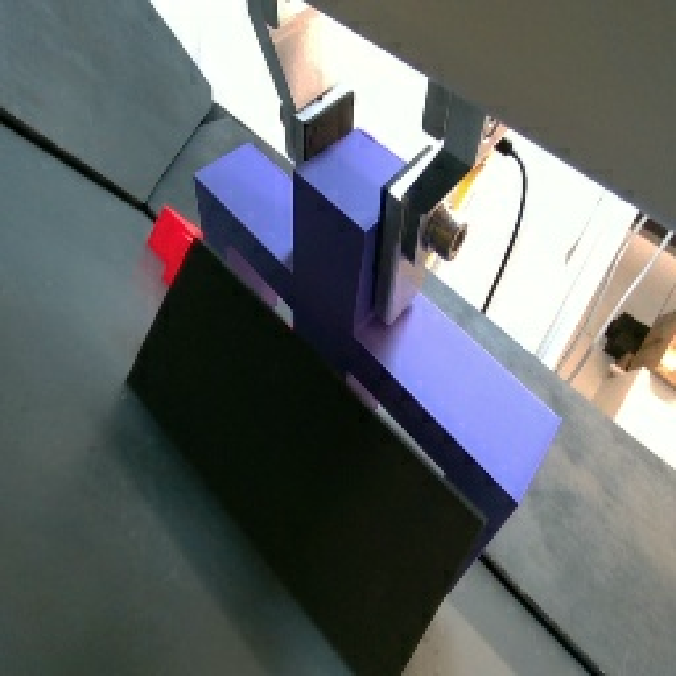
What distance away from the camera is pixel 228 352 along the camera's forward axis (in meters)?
0.14

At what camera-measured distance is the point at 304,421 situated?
0.424ft

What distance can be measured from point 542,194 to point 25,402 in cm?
55.5

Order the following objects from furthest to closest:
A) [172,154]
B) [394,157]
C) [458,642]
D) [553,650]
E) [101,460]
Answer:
[172,154] > [553,650] > [458,642] > [394,157] > [101,460]

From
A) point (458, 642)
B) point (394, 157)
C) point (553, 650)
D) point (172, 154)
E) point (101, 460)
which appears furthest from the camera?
point (172, 154)

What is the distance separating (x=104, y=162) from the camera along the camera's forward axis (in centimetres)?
40.8

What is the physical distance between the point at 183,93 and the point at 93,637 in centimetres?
56.5

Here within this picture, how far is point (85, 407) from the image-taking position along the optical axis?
124mm

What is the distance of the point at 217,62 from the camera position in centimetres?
64.3

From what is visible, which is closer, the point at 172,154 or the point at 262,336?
the point at 262,336

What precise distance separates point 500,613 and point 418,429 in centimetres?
17.6

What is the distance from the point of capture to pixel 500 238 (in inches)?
21.34

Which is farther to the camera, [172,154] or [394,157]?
[172,154]

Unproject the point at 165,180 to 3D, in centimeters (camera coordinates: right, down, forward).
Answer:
(-19.8, -14.4, 49.5)

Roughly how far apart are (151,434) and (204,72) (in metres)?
0.63

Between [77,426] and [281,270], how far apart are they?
77mm

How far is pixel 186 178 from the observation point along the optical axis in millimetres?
504

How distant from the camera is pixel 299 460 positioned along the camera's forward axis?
0.13 m

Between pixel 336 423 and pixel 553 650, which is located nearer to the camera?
pixel 336 423

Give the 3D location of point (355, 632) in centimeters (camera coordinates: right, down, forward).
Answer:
(0.7, 6.3, 11.8)

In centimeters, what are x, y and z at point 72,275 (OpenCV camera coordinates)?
(-12.1, -2.3, 19.3)

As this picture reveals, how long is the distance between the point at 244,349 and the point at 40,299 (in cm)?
8.4

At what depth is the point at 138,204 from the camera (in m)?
0.46
